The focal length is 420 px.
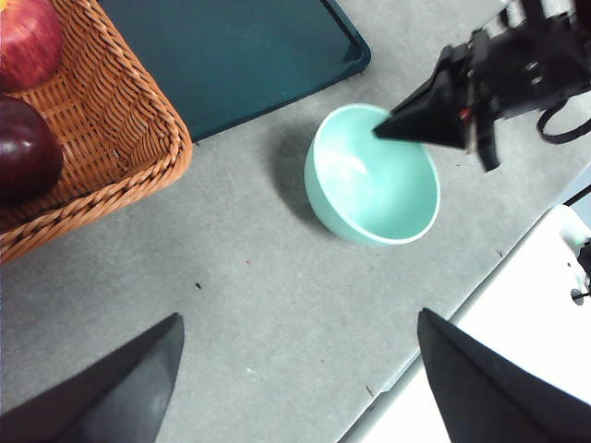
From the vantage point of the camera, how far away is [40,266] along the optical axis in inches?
10.97

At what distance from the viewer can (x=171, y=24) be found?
0.387 metres

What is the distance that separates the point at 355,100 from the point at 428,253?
179 millimetres

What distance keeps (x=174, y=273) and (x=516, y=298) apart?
34.1cm

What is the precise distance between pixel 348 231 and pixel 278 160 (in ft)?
0.329

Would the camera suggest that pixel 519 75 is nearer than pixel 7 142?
No

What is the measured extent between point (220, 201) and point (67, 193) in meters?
0.109

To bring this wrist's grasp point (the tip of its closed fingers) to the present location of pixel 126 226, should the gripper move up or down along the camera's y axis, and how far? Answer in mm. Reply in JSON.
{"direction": "up", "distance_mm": 26}

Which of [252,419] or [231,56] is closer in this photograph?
[252,419]

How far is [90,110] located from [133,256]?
0.377 feet

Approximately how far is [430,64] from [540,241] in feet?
0.817

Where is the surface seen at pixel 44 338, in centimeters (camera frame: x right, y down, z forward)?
(-16.2, 7.3, 26.5)

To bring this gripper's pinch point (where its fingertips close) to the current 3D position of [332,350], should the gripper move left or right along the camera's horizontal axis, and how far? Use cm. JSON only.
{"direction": "right", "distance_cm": 2.3}

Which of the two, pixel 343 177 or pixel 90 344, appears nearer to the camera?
pixel 90 344

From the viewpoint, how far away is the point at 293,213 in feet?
1.211

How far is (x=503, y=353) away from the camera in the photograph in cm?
40.2

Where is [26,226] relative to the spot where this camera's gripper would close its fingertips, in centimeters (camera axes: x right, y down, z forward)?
(-15.0, -2.7, 10.4)

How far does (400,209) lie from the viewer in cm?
38.2

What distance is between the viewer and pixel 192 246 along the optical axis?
32.3cm

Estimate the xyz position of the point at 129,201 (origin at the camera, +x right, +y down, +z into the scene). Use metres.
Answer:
(-0.106, -0.013, 0.258)

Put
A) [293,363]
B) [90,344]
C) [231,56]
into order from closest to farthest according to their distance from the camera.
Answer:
[90,344] < [293,363] < [231,56]

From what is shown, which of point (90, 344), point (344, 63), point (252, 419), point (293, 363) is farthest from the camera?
point (344, 63)

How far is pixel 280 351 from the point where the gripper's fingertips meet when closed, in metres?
0.210

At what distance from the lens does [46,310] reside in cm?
27.1

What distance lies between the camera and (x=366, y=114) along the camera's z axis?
1.221 feet

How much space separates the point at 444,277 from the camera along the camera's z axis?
0.409m

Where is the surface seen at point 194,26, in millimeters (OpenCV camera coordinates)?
(-102, -185, 397)
